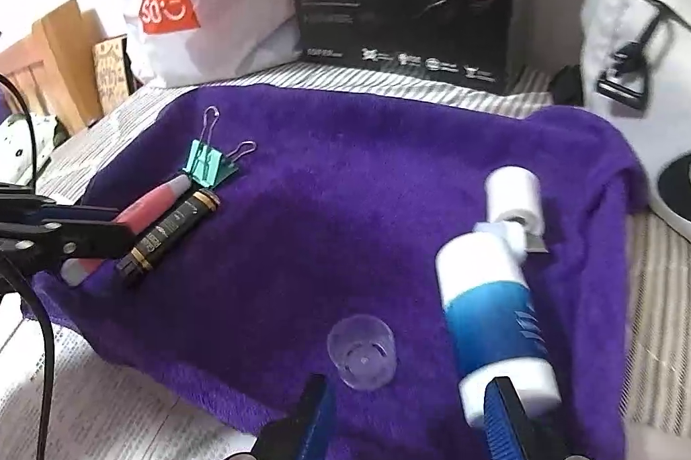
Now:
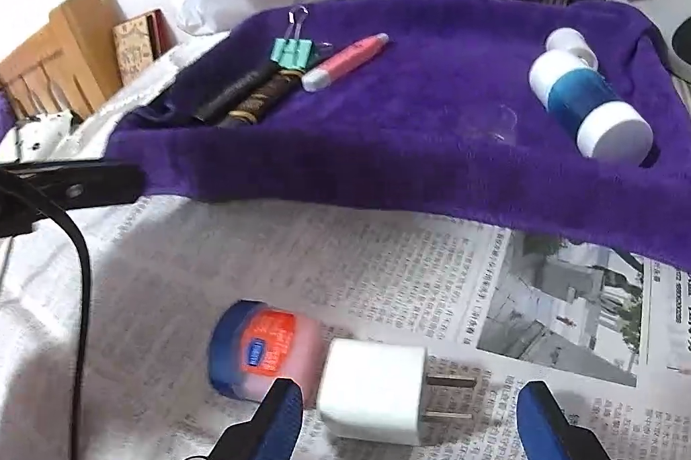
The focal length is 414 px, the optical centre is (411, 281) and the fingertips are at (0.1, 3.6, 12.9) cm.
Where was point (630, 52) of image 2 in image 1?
[595, 201]
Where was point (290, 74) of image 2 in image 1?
[197, 199]
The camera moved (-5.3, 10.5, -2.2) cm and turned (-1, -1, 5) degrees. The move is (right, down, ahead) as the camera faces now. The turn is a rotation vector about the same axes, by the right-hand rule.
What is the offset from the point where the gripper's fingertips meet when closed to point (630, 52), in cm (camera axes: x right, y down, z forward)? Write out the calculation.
In image 1: (595, 201)
Lens distortion: too large to triangulate
Depth ≈ 22.7 cm
Right of the camera ≈ 15.3 cm
Down from the camera ≈ -16.0 cm
From the fingertips = (right, down, depth) - fingertips = (15.3, -16.0, 22.7) - (0.1, 3.6, 12.9) = (15.2, -19.6, 9.8) cm
Between the fingers? no
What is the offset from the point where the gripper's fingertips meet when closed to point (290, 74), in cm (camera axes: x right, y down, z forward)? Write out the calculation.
In image 1: (197, 199)
Lens distortion: too large to triangulate
Depth ≈ 26.0 cm
Right of the camera ≈ -8.6 cm
Down from the camera ≈ -14.7 cm
From the fingertips = (right, down, depth) - fingertips = (-8.6, -14.7, 26.0) - (0.1, 3.6, 12.9) = (-8.7, -18.3, 13.1) cm
Between the fingers? no
